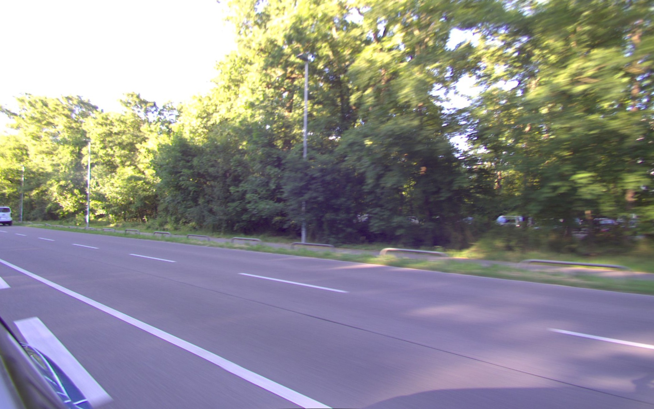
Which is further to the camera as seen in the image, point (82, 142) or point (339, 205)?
point (82, 142)

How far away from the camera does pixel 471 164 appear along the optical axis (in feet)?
42.0

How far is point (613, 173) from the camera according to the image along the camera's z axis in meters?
9.60

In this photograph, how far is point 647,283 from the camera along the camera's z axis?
6.30 metres

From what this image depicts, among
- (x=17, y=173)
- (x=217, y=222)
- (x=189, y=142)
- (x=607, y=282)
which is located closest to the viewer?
(x=607, y=282)

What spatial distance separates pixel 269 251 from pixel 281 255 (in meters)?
0.92

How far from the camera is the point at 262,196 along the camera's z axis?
19.6 m

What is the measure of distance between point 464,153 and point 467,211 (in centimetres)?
471

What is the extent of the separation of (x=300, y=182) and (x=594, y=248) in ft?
45.2

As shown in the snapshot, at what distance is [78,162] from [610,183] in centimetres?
4821

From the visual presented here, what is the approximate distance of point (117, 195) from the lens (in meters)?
31.8

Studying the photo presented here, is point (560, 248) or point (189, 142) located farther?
point (189, 142)

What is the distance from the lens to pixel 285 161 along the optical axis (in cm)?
1737

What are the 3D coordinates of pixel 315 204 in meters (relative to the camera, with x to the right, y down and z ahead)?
(-0.26, 0.04, 14.57)

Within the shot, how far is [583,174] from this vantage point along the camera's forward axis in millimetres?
8824

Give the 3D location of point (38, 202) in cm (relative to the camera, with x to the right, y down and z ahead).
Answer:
(-4523, -9, 5422)

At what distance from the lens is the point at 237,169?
63.8 feet

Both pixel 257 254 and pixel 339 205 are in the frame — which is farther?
pixel 339 205

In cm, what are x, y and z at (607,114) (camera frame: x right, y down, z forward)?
(765, -232, 909)

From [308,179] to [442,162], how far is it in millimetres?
5472

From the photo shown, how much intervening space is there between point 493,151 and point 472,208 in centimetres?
339

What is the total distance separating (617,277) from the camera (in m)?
7.00

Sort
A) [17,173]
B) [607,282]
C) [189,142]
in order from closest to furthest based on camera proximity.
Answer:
[607,282] → [189,142] → [17,173]
